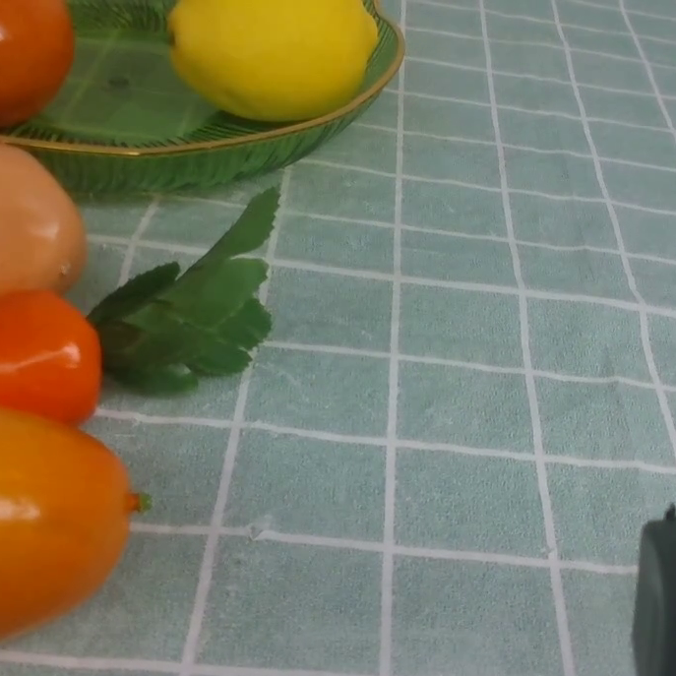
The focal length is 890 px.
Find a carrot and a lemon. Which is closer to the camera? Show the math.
Carrot: at (12, 352), depth ≈ 23.9 cm
Lemon: at (270, 55), depth ≈ 35.9 cm
Comparison: 23.9 < 35.9
Answer: carrot
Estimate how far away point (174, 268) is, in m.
0.269
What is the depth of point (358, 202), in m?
0.373
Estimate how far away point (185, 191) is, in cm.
36.0
